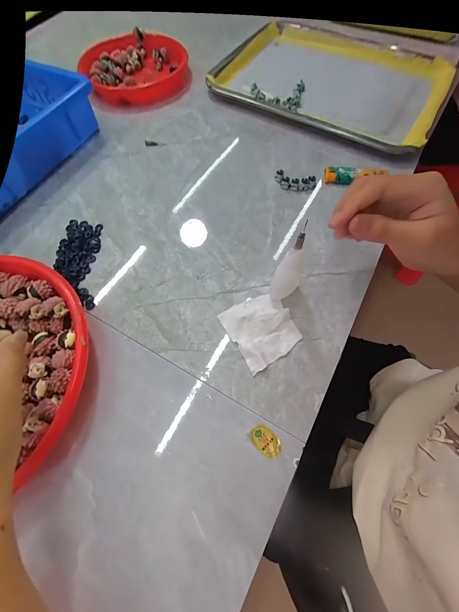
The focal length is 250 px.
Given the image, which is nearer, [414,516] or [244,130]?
[414,516]

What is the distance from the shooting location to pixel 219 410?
0.223 metres

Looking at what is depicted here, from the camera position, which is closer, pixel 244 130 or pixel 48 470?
pixel 48 470

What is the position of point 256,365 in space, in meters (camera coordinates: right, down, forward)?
(0.025, 0.055, 0.234)

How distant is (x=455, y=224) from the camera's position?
19.3 centimetres

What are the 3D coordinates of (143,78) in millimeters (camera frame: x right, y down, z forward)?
(-147, -388, 432)

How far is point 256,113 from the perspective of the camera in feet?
1.265

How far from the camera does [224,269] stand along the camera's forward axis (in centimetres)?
28.2

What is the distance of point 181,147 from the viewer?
36.1cm

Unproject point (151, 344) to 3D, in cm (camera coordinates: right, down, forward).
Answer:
(-7.7, 3.7, 24.9)

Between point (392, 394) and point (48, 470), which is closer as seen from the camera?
point (48, 470)

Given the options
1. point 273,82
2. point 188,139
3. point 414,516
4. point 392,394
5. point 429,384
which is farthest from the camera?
point 273,82

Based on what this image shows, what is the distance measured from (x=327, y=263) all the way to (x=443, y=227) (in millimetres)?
107

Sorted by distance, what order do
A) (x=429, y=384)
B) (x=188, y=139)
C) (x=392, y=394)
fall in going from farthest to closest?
(x=188, y=139) > (x=392, y=394) > (x=429, y=384)

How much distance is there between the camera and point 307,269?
11.03 inches

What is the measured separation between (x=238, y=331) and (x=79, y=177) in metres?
0.310

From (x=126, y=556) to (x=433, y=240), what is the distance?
1.091 ft

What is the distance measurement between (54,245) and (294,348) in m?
0.297

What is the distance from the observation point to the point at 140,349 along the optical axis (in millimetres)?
248

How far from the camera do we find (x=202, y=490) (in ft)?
0.658

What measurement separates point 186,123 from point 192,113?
26 mm

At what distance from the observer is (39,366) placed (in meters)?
0.223

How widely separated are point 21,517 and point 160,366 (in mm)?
150
